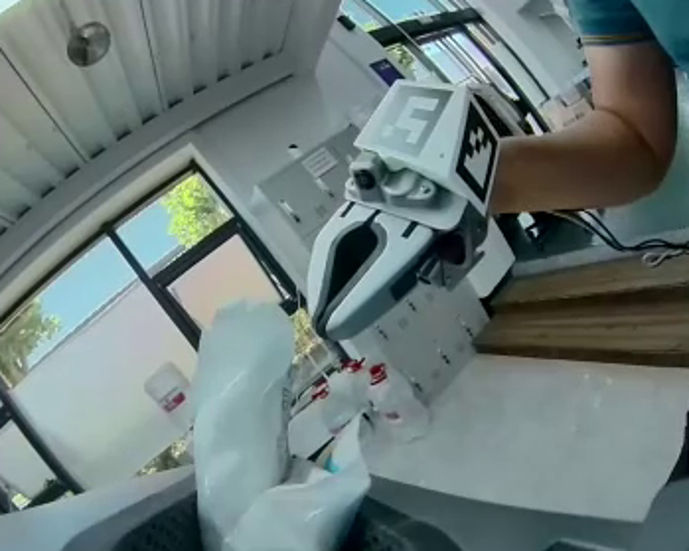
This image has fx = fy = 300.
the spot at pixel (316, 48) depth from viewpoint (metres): 2.6
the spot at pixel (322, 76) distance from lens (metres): 3.0
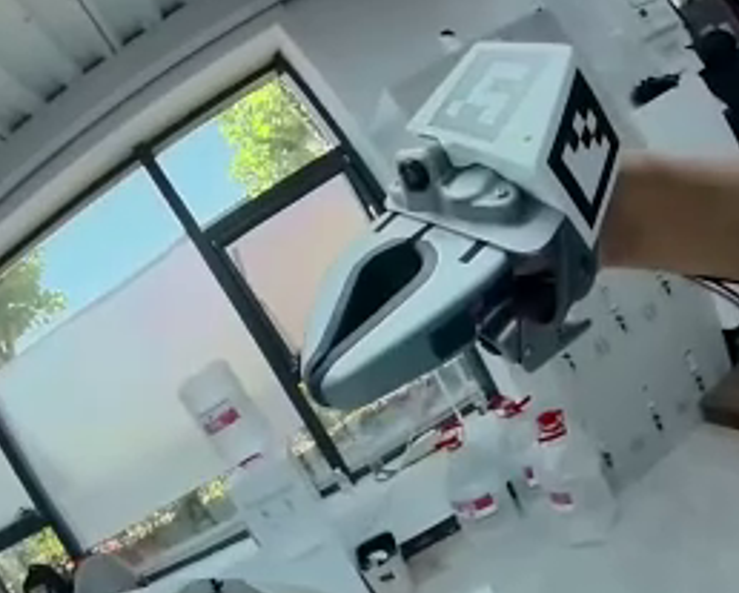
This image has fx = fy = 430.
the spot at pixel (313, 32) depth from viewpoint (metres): 2.3
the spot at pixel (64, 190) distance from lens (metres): 2.1
